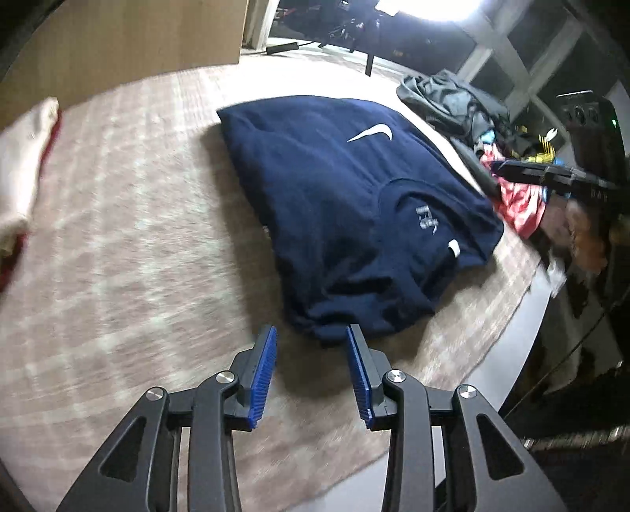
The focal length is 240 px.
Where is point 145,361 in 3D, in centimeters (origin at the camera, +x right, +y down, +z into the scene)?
(-12.8, 7.2, 14.4)

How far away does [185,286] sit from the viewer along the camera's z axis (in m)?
0.179

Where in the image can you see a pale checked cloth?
(117, 236)

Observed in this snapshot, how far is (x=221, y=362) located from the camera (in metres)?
0.165

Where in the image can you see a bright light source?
(428, 8)

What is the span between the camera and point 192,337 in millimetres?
166

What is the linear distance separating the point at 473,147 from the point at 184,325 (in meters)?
0.575

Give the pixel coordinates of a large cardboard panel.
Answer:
(117, 35)

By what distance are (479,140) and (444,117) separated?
9.0cm

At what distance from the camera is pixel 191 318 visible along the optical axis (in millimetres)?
171

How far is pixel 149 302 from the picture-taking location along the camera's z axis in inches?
6.40

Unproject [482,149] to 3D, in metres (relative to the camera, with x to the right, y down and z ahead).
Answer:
(0.350, -0.243, 0.363)

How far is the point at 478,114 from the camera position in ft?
1.208

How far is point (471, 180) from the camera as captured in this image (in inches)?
14.38

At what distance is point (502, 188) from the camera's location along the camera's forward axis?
33.0cm

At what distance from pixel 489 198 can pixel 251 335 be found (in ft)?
1.504
